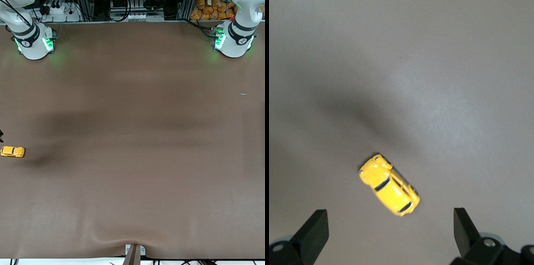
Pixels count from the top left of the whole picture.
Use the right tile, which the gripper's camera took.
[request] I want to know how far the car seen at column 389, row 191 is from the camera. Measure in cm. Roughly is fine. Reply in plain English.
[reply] The car seen at column 389, row 191 has a depth from the camera of 31 cm.
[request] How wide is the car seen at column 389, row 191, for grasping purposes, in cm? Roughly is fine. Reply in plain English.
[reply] To fit around the car seen at column 389, row 191, the fingers should spread 5 cm.
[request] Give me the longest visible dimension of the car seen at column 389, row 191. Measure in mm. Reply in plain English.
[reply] Based on the photo, the length of the car seen at column 389, row 191 is estimated at 103 mm.
